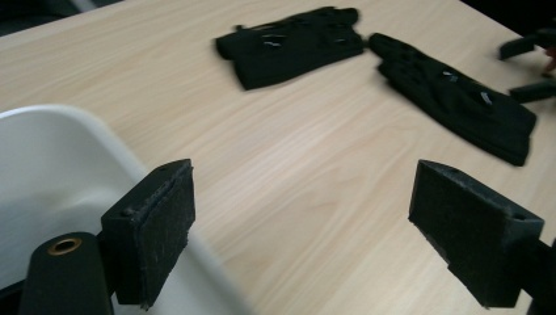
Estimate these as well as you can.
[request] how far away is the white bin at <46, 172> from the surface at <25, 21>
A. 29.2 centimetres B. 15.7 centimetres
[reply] A. 29.2 centimetres
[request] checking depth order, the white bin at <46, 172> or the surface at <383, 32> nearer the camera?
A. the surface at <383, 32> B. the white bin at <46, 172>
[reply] B. the white bin at <46, 172>
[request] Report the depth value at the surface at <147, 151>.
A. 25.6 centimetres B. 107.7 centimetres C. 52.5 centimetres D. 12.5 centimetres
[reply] A. 25.6 centimetres
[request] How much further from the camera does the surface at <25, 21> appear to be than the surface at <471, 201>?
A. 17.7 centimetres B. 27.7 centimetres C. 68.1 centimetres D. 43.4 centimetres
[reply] B. 27.7 centimetres
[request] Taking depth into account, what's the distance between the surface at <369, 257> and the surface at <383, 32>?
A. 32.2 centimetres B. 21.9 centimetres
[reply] A. 32.2 centimetres
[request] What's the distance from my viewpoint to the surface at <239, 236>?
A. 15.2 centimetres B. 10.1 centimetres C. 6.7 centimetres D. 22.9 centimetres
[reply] D. 22.9 centimetres
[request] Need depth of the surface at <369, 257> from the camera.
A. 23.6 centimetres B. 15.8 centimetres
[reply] A. 23.6 centimetres
